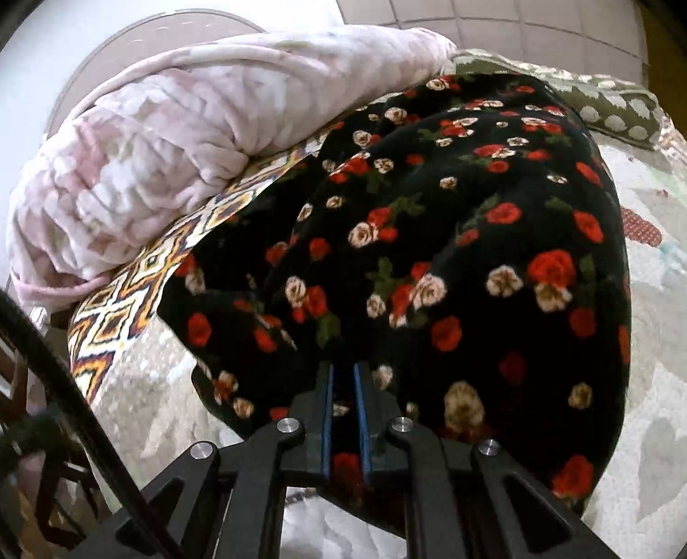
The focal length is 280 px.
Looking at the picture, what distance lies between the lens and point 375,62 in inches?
17.59

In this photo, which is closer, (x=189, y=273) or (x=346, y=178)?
(x=189, y=273)

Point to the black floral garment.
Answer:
(459, 237)

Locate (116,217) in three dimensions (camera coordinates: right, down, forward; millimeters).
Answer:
(-357, -105, 328)

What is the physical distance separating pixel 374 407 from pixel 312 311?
0.178 feet

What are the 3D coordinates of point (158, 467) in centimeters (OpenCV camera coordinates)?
(-13.6, 13.5, 13.7)

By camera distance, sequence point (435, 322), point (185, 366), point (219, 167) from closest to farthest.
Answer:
point (435, 322), point (185, 366), point (219, 167)

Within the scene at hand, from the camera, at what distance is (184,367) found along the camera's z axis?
198 mm

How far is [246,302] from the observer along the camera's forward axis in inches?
4.69

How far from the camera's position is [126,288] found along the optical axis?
0.343m

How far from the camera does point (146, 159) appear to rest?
0.320 meters

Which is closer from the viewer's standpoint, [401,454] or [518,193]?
[401,454]

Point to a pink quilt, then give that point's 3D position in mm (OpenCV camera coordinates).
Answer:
[162, 165], at (-274, -179, 340)

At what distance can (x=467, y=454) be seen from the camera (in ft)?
0.192

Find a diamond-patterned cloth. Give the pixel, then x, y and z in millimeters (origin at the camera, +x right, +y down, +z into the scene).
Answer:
(117, 315), at (-320, 45, 300)

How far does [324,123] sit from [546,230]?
490 mm

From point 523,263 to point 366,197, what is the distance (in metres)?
0.082

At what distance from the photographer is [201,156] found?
1.181 ft

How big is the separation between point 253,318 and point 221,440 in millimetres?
105

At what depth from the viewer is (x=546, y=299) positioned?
0.070 meters
